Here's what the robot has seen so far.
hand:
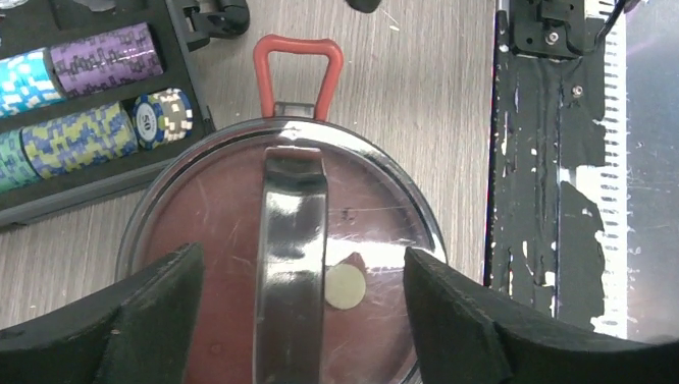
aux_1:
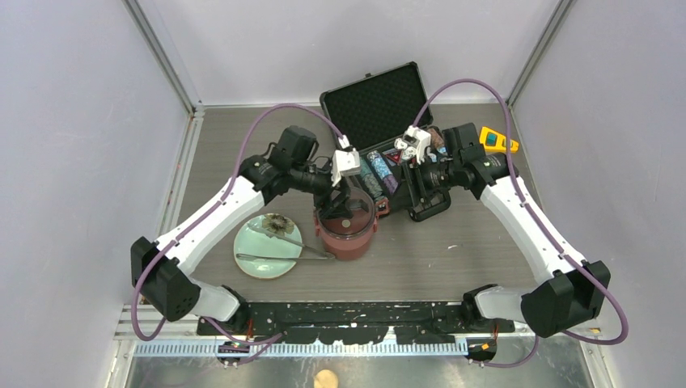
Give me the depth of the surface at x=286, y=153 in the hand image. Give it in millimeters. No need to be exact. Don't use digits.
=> One hundred eighty-eight millimetres.
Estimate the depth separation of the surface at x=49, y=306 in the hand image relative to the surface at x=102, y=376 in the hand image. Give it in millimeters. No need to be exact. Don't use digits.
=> Two hundred fifty-one millimetres.
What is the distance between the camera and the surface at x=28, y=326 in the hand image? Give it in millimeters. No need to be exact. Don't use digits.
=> Seventy-seven millimetres.
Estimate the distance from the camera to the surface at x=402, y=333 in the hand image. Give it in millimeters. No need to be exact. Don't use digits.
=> Two hundred millimetres.
